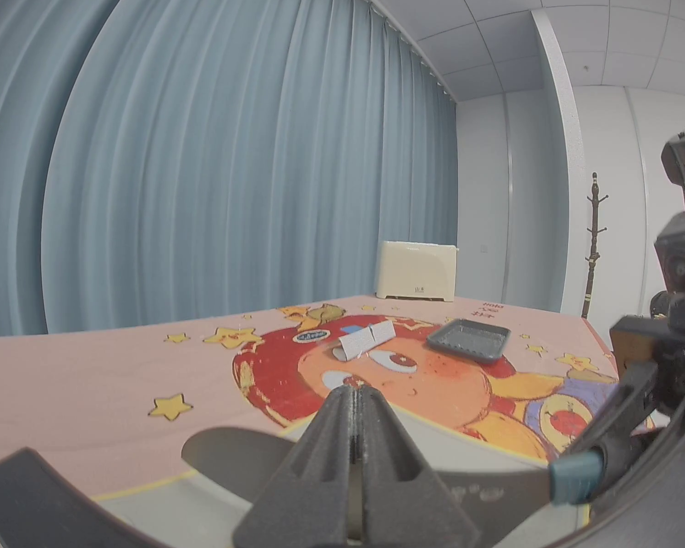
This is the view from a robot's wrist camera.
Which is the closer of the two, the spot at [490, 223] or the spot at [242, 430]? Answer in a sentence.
Depth-wise, of the spot at [490, 223] and the spot at [242, 430], the nearer is the spot at [242, 430].
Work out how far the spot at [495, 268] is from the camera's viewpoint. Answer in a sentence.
The spot at [495, 268] has a depth from the camera of 2.38 metres.
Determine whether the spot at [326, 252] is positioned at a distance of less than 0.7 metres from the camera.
no
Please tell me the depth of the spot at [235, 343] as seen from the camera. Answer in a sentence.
The range from the camera to the spot at [235, 343] is 0.30 metres.
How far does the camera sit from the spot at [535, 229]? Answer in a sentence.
The spot at [535, 229] appears at a camera distance of 2.06 metres.
